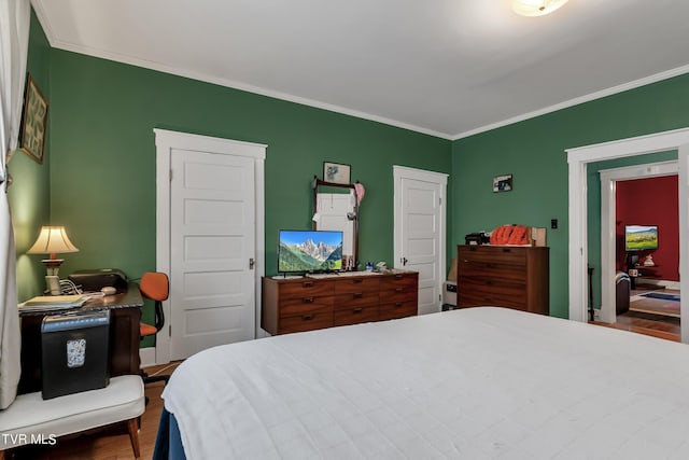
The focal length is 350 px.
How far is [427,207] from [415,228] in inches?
16.4

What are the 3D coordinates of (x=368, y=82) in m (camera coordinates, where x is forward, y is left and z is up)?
(3.52, -0.25, 1.50)

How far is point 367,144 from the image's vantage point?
4523mm

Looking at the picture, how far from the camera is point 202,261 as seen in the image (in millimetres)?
3396

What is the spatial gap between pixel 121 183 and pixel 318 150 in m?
2.04

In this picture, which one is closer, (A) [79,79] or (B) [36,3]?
(B) [36,3]

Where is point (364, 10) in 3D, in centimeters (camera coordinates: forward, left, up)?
(238, -14, 151)

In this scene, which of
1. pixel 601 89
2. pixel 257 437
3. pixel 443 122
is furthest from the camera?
pixel 443 122

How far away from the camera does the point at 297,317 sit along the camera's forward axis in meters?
3.37

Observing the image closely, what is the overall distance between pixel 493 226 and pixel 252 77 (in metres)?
3.62

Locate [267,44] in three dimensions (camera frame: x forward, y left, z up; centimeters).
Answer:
(284, 63, 152)

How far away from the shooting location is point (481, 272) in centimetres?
436

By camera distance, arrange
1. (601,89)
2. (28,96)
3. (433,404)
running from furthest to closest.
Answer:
(601,89) → (28,96) → (433,404)

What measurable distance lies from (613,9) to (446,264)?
11.8ft

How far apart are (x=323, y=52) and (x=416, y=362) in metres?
2.61

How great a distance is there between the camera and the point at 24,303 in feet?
6.69

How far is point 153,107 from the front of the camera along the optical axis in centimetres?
321

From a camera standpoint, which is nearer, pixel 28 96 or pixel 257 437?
pixel 257 437

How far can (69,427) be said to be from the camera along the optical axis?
64.1 inches

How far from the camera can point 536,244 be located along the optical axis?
14.2 feet

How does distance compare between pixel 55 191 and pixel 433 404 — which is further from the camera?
pixel 55 191

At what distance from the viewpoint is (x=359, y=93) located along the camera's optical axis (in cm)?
380

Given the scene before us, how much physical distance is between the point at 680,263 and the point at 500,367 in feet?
10.4
